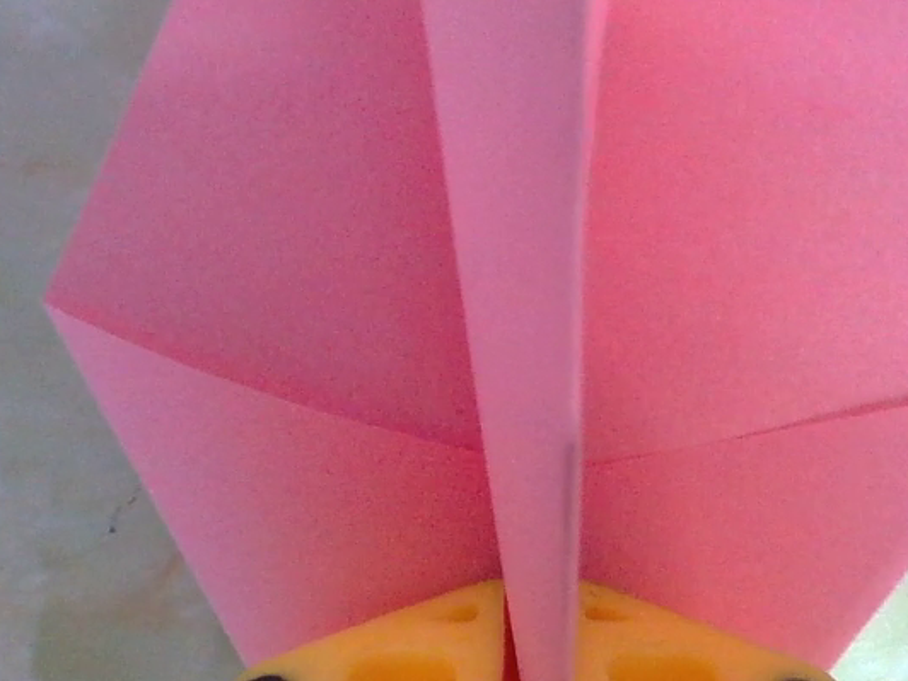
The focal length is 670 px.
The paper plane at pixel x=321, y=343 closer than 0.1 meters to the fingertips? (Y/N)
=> Y.
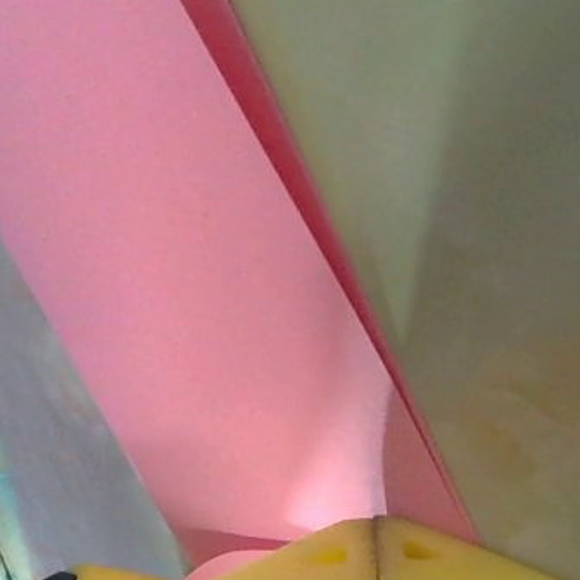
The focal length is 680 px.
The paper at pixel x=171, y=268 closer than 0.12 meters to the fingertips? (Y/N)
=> Y.
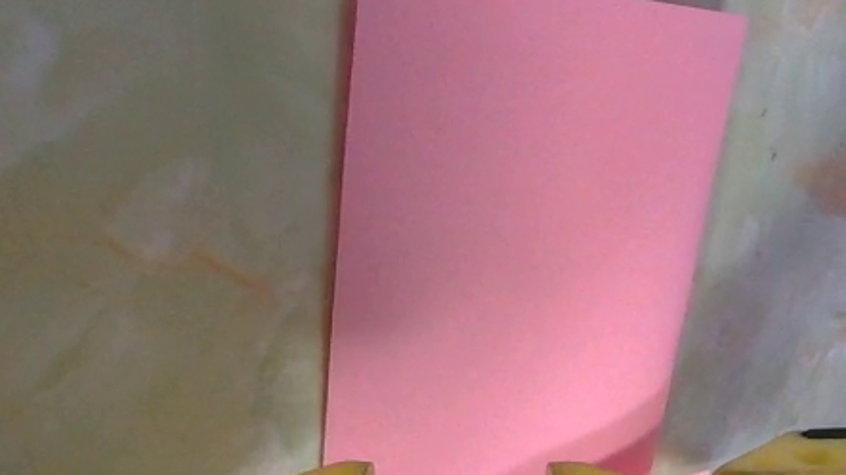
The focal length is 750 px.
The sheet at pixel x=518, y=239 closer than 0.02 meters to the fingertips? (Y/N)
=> N.
